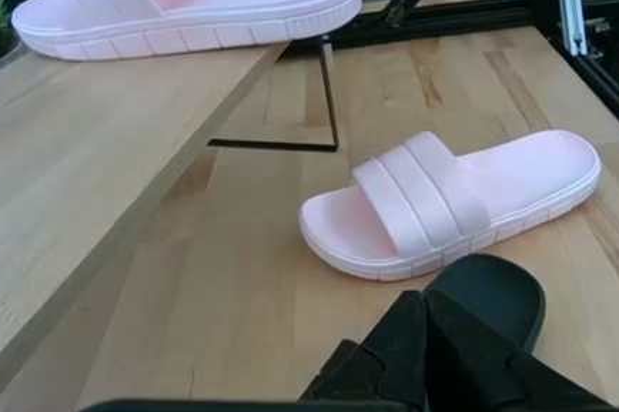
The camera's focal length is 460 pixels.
grip width for the wide strap at pixel column 430, row 208 (cm): 6.7
